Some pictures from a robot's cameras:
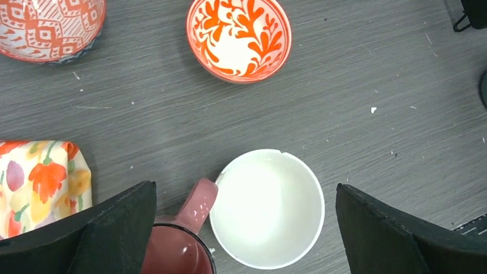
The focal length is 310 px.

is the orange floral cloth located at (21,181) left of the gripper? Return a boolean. True
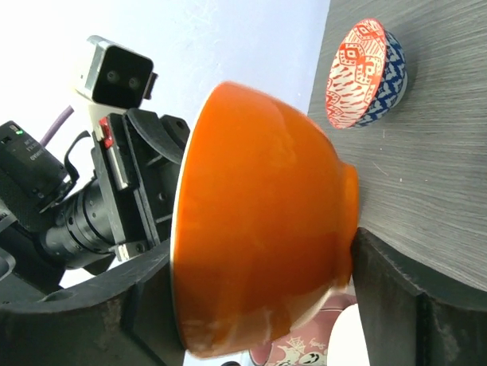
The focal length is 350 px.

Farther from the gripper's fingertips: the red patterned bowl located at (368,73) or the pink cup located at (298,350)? red patterned bowl
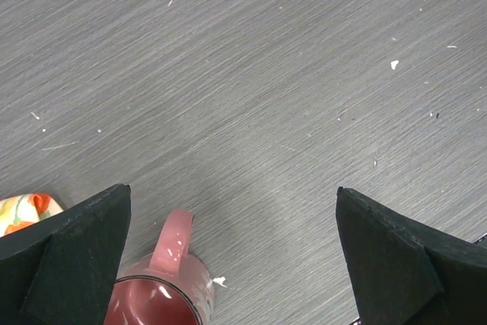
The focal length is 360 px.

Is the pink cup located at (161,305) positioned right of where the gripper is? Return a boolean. False
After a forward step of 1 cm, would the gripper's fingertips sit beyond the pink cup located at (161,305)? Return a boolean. False
